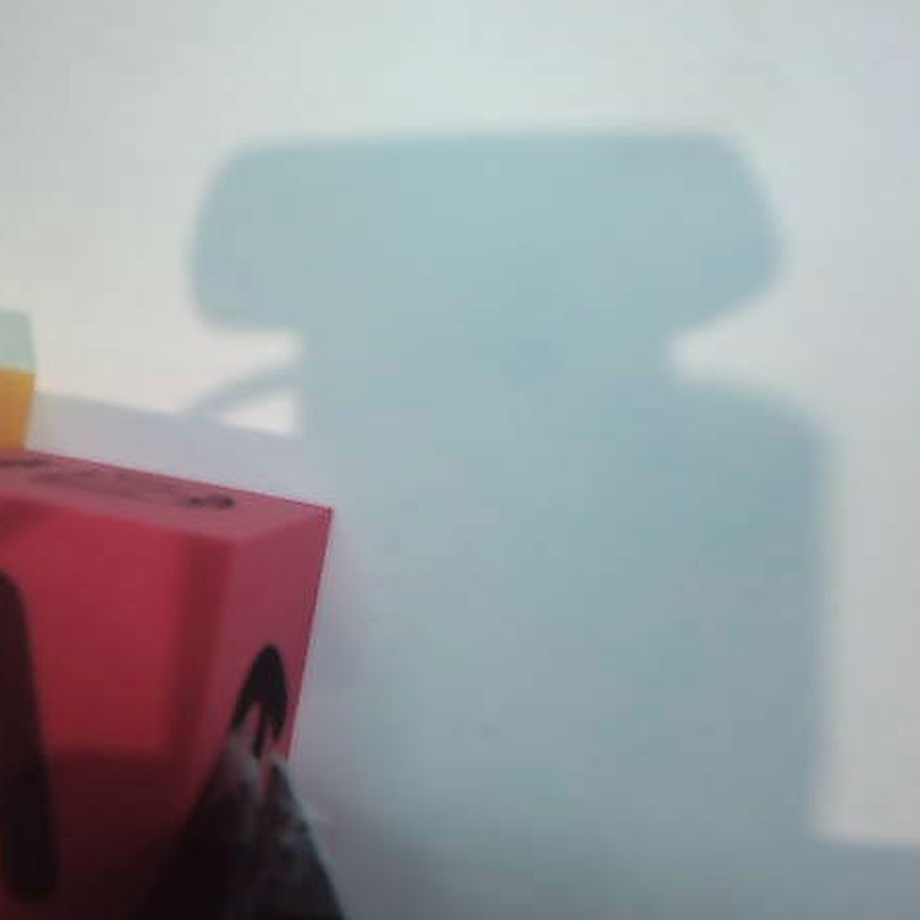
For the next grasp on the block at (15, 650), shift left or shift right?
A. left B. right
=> A
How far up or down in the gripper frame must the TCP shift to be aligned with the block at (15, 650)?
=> up: 0.5 in
